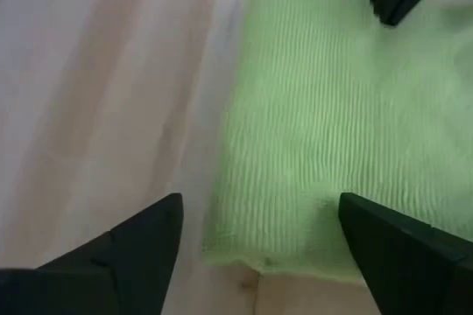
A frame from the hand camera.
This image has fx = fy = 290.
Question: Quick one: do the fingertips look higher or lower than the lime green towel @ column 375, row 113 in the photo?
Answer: The fingertips are lower in the photo.

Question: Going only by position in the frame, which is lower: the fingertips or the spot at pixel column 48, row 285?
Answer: The spot at pixel column 48, row 285 is lower in the frame.

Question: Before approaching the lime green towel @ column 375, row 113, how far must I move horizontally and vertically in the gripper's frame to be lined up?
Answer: To line the gripper up with the lime green towel @ column 375, row 113 in its own frame, it should move 5.0 cm to the right and 2.9 cm up.

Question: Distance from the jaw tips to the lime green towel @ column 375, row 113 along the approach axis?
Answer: Measured along the approach axis, the fingertips are short of the lime green towel @ column 375, row 113 by 3.1 cm.

